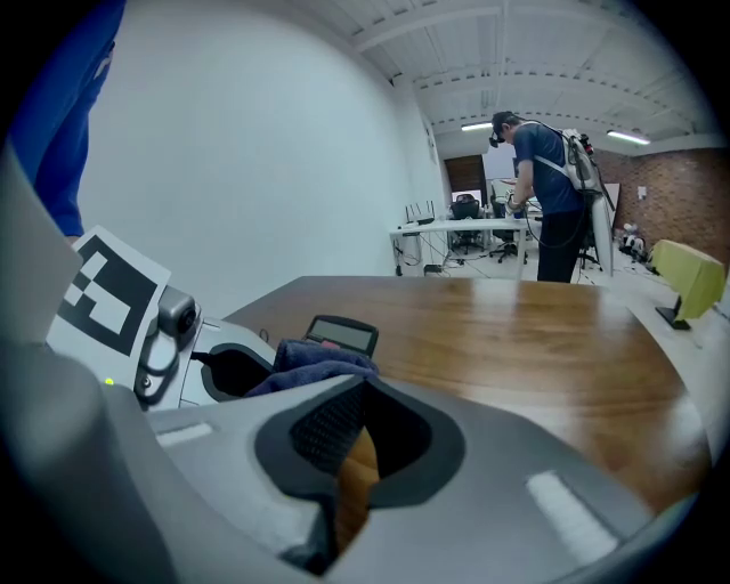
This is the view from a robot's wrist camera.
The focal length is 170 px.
Operator: Which one is farther, camera-wise: the spot at pixel column 350, row 171 or the spot at pixel column 289, row 234?
Robot: The spot at pixel column 350, row 171
Operator: Tell me how far into the scene the spot at pixel column 268, row 280 sits, measured from the camera.
Robot: ~60.0 centimeters
Operator: So how far is the spot at pixel column 291, row 148 from the spot at pixel column 282, row 187?
Robot: ~21.2 centimeters
Operator: What depth does the camera see the spot at pixel column 218, row 232 at?
Robot: ~44.2 centimeters
Operator: What's the distance from my viewpoint to the spot at pixel column 245, row 251?
Robot: ~52.4 centimeters
